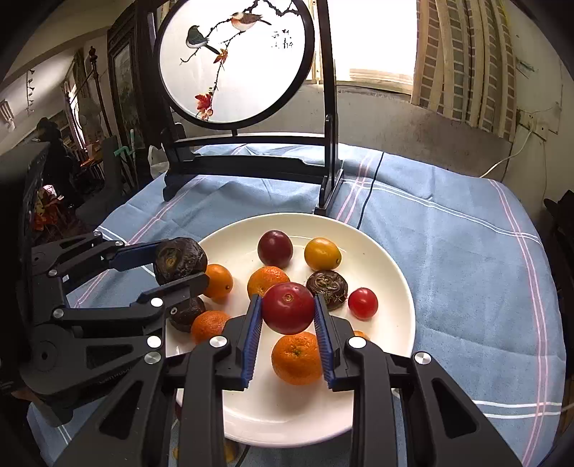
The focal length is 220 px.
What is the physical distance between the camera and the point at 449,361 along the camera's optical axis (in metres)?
0.155

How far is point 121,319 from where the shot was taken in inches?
3.27

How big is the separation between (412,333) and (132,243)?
432 millimetres

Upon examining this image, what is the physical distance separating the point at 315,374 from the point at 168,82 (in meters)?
0.493

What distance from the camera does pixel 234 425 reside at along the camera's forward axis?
0.123 m

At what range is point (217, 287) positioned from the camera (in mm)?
214

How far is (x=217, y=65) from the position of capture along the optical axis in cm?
25.7

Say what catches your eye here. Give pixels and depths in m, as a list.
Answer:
- round painted screen (233, 60): 0.248 m
- red tomato (288, 308): 0.108 m
- yellow-orange fruit (321, 253): 0.231 m
- dark red plum (275, 248): 0.240 m
- small cherry tomato (362, 303): 0.192 m
- white plate (401, 283): 0.196 m

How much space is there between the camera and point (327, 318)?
0.095m

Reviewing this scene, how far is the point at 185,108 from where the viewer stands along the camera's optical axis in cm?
32.5

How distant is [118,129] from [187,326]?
2037 millimetres

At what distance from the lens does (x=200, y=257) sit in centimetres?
14.8

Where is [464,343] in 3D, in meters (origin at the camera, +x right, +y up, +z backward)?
(0.190, -0.107, -0.163)

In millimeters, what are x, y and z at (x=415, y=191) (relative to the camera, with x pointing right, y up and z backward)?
(241, 101, -360)

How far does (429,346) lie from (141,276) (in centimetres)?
37.8

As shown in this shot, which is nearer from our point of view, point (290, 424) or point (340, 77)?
point (290, 424)

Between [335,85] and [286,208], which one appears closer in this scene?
[335,85]

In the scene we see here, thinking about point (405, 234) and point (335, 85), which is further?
point (405, 234)
